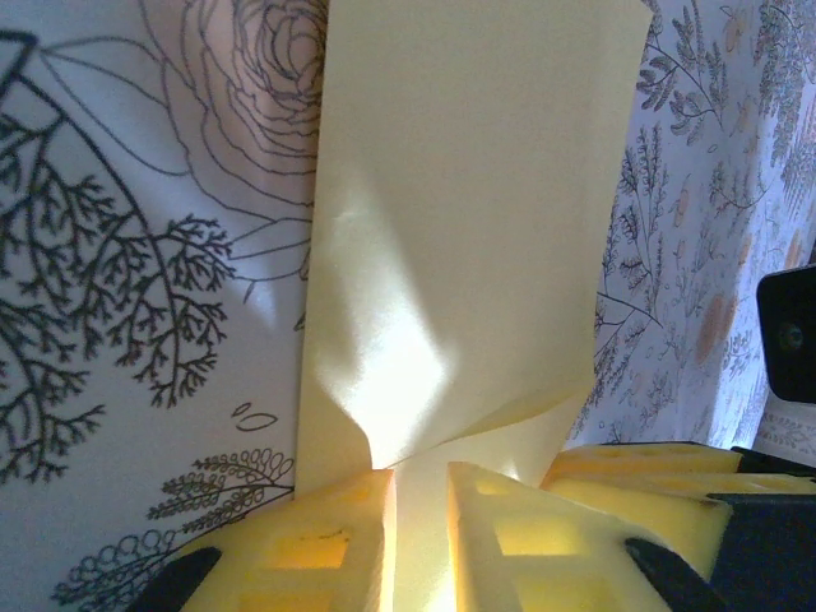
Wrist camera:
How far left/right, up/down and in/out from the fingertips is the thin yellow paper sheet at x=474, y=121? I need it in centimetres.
The move is 0.9 centimeters to the right, 6.3 centimeters up and 2.5 centimeters forward.
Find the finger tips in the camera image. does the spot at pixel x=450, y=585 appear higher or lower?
In the camera image, the spot at pixel x=450, y=585 appears lower than the finger tips.
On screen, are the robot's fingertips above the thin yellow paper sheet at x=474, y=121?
No.
